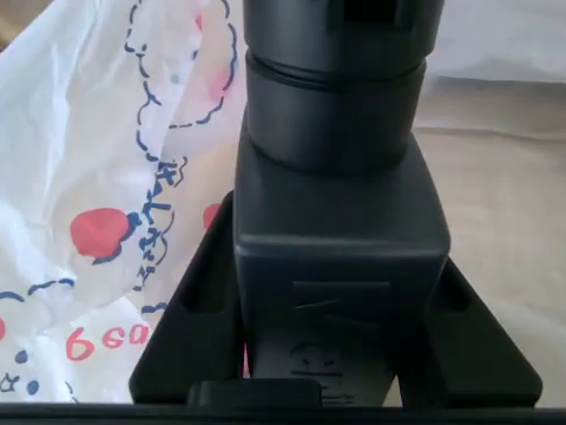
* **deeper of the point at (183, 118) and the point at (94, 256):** The point at (183, 118).
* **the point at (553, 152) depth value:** 14.6 centimeters.
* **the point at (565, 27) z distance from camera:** 14.6 centimeters.
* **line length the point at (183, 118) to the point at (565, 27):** 16.5 centimeters.
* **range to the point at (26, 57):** 13.1 centimeters.
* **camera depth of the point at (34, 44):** 13.3 centimeters.
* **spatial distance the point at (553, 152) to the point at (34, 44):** 19.4 centimeters.
